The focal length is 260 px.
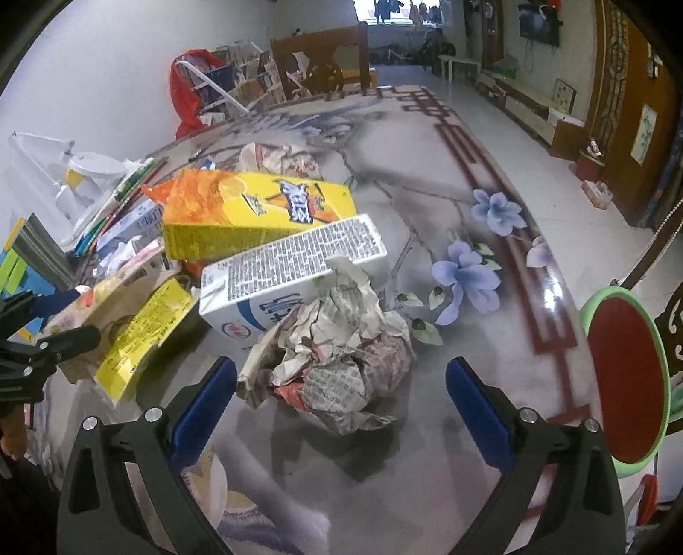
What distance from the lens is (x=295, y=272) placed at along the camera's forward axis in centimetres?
13.7

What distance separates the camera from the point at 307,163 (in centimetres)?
22.3

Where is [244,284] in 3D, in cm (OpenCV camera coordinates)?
(-5.3, -0.2, 13.8)

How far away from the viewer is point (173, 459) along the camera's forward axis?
5.0cm

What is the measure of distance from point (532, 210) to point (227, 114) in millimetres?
1661

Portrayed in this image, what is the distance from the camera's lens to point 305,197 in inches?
6.76

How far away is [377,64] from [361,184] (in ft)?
17.498

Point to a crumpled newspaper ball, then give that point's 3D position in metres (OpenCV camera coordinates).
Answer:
[337, 342], at (-0.002, 0.022, 0.104)

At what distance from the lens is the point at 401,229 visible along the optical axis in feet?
0.703

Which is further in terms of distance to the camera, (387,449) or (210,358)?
(210,358)

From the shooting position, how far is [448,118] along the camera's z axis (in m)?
0.346

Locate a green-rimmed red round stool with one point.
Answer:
(623, 376)

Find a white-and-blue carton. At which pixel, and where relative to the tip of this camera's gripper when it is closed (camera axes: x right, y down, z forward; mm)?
(290, 273), offset (-28, -44, 8)

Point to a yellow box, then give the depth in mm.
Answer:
[261,214], 150 mm

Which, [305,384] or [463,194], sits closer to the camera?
[305,384]

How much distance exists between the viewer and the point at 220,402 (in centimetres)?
9.0

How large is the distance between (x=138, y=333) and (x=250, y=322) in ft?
0.331

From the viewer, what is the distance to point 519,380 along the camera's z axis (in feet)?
0.426

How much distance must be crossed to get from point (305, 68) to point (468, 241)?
204.8cm

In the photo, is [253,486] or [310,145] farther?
[310,145]

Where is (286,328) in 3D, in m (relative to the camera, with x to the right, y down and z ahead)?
(-0.027, 0.021, 0.128)
